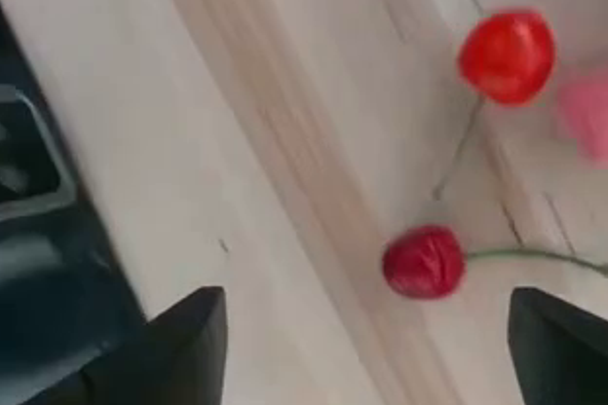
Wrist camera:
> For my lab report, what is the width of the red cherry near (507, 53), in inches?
0.9 in.
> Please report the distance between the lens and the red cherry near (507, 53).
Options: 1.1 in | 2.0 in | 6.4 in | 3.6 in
6.4 in
